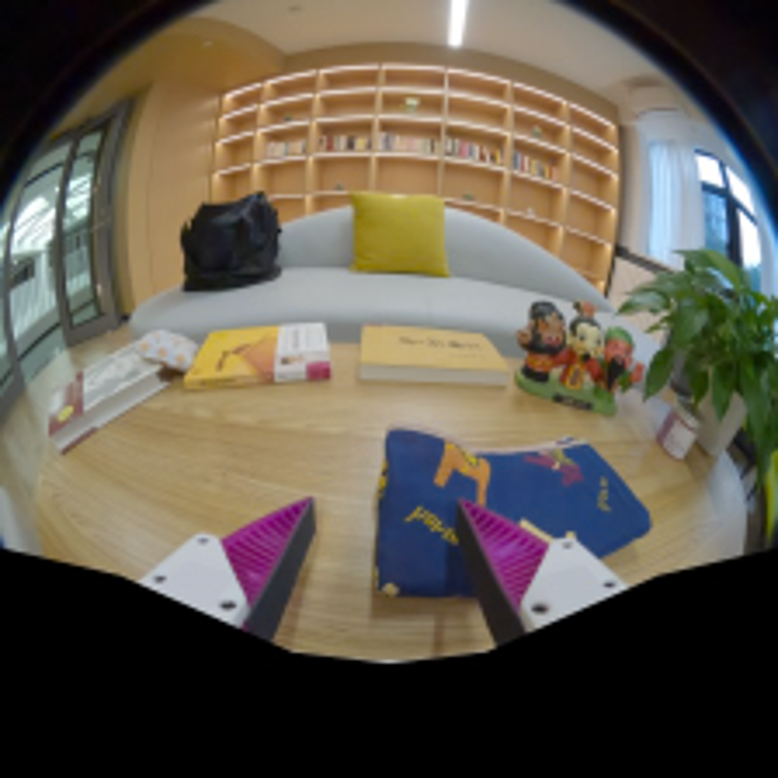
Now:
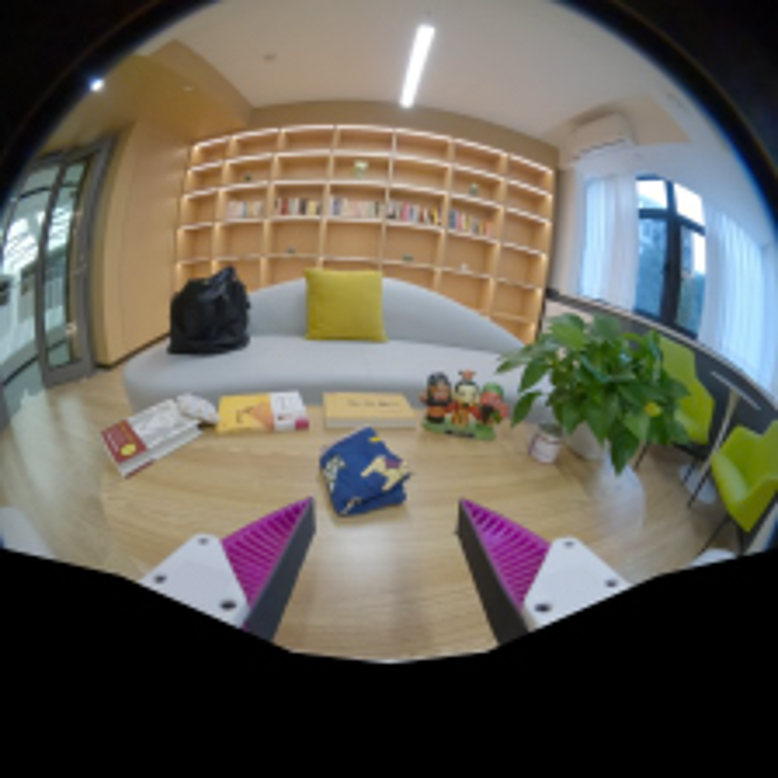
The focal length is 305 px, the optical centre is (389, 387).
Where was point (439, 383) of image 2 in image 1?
[548, 317]
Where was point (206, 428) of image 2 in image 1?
[173, 379]
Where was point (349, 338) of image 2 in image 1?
[403, 271]
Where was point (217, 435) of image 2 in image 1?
[184, 390]
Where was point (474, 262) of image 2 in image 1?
[540, 208]
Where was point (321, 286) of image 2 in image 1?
[370, 210]
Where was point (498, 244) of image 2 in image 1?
[565, 191]
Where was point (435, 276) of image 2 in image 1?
[500, 218]
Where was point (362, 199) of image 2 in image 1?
[416, 136]
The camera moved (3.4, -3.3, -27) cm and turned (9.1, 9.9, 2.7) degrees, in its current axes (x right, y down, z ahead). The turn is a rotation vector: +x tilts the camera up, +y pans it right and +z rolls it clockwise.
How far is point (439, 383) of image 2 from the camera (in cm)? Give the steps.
In image 1: (548, 317)
Lens distortion: too large to triangulate
Depth ≈ 67.0 cm
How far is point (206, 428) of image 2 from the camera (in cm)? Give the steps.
In image 1: (173, 379)
Lens distortion: too large to triangulate
Depth ≈ 56.7 cm
